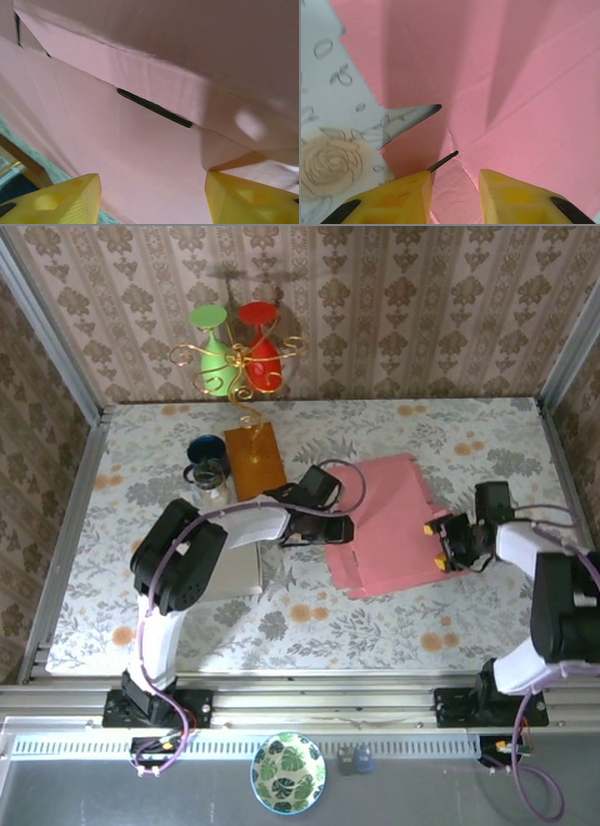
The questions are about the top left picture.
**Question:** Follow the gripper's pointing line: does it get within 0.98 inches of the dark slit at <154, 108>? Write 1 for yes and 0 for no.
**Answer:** 0

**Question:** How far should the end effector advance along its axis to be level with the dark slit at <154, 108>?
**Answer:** 0.8 centimeters

